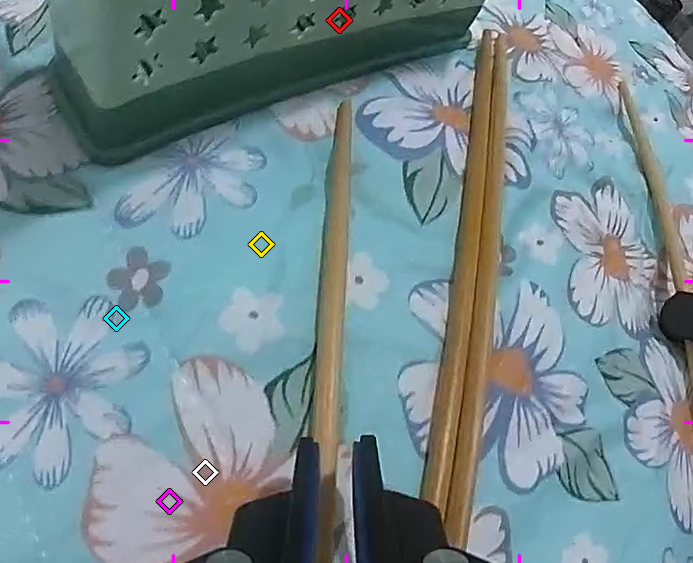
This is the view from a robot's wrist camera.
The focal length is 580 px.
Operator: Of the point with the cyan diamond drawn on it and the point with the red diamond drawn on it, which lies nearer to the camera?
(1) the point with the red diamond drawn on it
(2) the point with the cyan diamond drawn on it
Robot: 2
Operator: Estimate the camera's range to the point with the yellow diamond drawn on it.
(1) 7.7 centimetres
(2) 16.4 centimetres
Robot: 2
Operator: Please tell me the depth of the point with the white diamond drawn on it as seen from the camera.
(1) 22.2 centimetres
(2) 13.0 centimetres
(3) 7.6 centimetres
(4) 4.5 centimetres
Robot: 2
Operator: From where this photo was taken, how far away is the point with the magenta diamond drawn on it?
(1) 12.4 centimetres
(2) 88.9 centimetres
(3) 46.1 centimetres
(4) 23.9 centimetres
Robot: 1
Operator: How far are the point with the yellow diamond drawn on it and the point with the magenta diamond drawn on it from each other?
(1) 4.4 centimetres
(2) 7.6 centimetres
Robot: 2
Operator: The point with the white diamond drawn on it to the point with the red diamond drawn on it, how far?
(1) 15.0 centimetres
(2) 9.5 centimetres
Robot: 1
